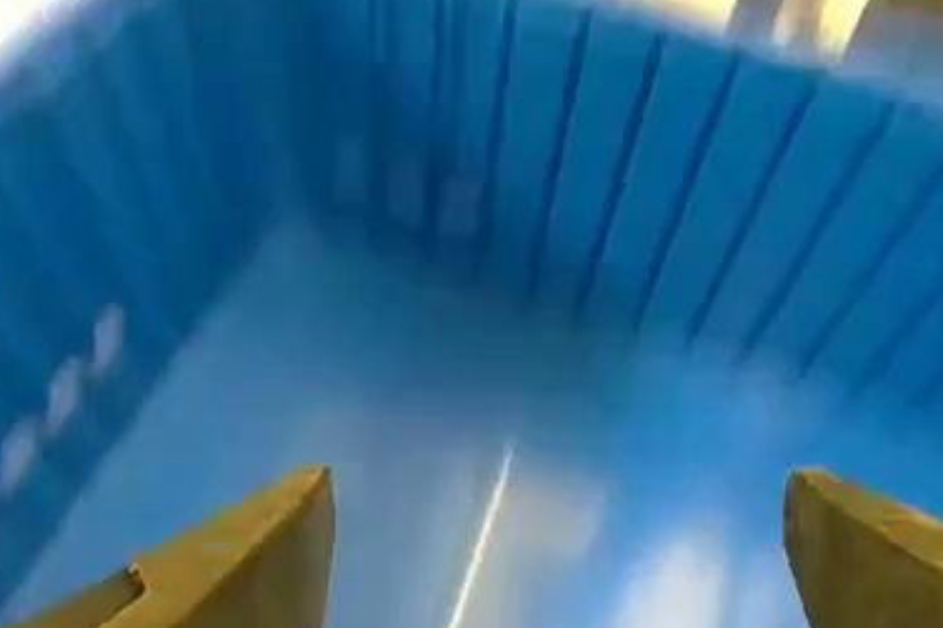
- I want to know the distance between the gripper fingertips and the bin near (509, 526).
- 11.2 inches
